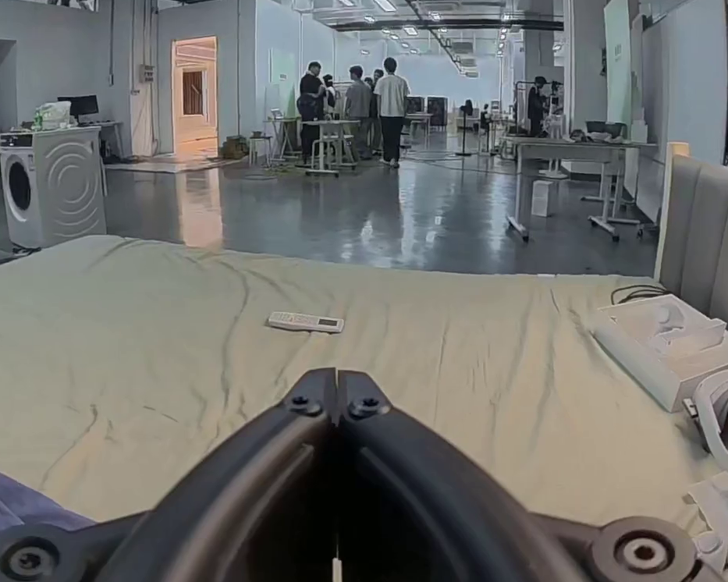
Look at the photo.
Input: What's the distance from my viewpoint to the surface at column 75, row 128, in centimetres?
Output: About 242 centimeters.
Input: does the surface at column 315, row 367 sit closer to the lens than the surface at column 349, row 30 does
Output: Yes.
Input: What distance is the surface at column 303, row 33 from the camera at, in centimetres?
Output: About 663 centimeters.
